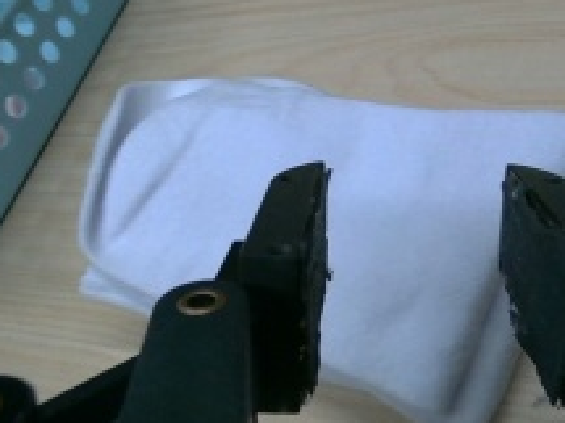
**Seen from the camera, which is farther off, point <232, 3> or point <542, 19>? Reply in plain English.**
Point <232, 3> is the more distant one.

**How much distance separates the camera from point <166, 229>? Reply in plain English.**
7.4 in, roughly.

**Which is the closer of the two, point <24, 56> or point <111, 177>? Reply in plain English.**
Point <111, 177>.

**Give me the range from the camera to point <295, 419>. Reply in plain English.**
I'd say 6.3 in.

